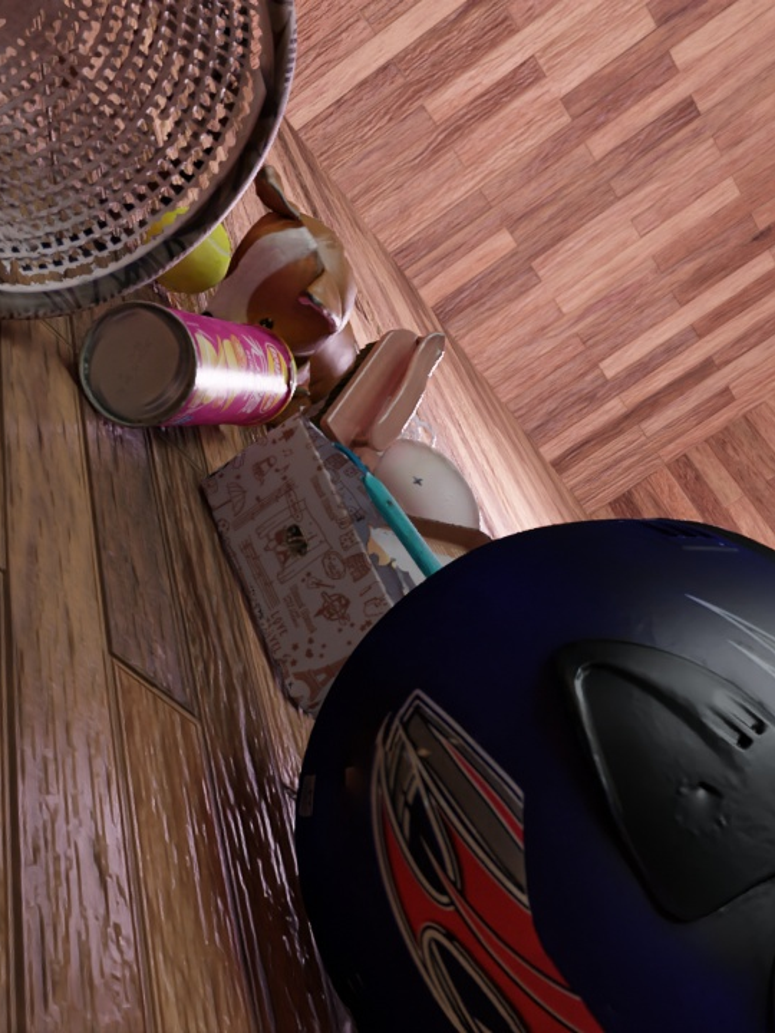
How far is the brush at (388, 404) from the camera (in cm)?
106.5
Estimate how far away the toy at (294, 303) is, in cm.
97.5
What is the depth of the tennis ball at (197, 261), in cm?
99.9
